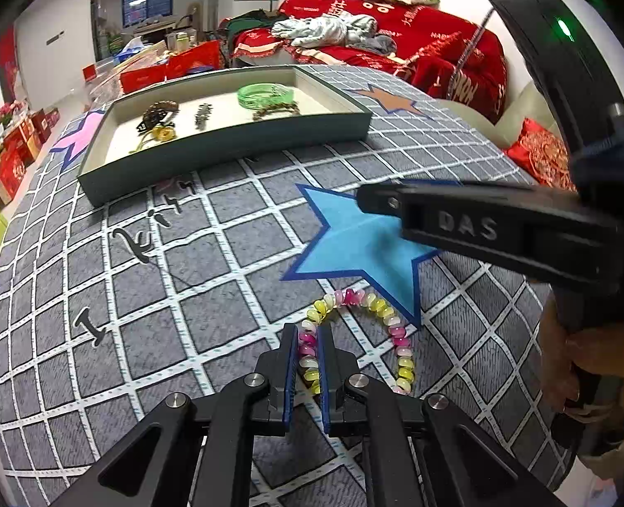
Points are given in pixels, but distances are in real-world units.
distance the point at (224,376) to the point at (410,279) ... 127 mm
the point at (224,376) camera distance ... 111 mm
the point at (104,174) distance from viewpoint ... 147 mm
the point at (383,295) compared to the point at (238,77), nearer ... the point at (383,295)
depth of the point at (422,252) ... 176 mm
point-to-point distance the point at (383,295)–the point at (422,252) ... 53 mm
